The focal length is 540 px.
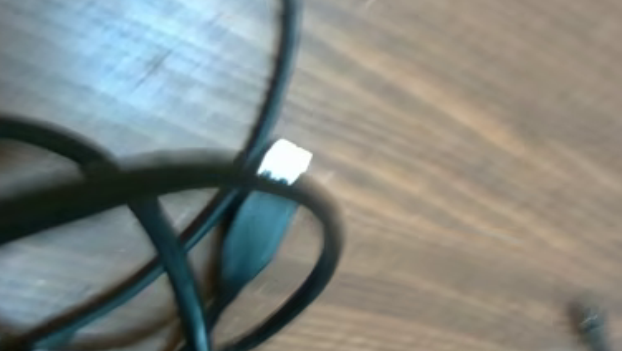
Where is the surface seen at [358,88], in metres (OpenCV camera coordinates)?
(0.015, -0.028, 0.175)

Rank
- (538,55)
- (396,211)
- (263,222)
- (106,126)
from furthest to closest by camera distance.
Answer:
1. (538,55)
2. (396,211)
3. (263,222)
4. (106,126)

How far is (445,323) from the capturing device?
21.1cm

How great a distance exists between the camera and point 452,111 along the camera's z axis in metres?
0.196

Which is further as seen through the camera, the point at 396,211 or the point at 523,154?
the point at 523,154

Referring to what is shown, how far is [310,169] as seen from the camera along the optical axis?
17.0 cm

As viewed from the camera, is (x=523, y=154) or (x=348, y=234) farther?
(x=523, y=154)

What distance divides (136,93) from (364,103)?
72 millimetres

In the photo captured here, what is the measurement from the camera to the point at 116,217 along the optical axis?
0.144 metres

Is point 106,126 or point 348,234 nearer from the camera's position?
point 106,126

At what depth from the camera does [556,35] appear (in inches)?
8.50

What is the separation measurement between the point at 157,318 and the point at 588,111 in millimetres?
195

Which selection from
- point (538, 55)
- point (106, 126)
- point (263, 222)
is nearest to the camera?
point (106, 126)

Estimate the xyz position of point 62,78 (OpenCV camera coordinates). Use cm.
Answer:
(-6.1, -2.4, 13.3)

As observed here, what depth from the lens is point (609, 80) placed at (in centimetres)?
23.7

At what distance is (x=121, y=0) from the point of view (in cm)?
13.7

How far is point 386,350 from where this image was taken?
0.198 m

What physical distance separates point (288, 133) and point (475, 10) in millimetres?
85

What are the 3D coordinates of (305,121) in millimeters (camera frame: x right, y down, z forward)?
(-2, -16, 167)

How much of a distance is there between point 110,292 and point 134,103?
5.2cm

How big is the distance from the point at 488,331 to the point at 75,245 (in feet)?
0.551

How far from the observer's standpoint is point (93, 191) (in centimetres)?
14.0

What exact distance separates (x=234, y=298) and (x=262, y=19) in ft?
0.273
